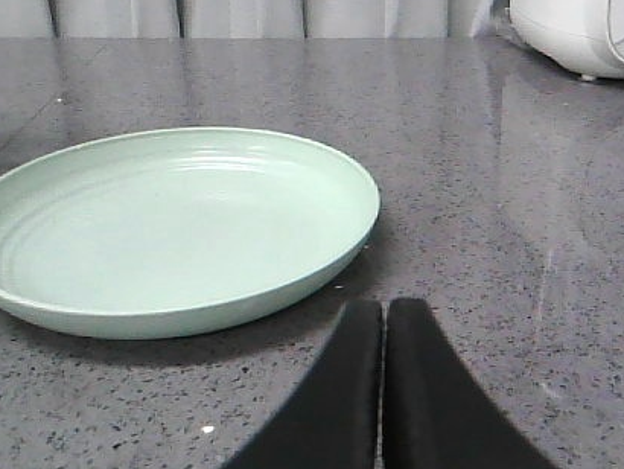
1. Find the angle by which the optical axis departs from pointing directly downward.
61 deg
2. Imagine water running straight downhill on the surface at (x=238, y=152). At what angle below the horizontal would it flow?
29 deg
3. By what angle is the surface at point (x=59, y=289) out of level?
4 deg
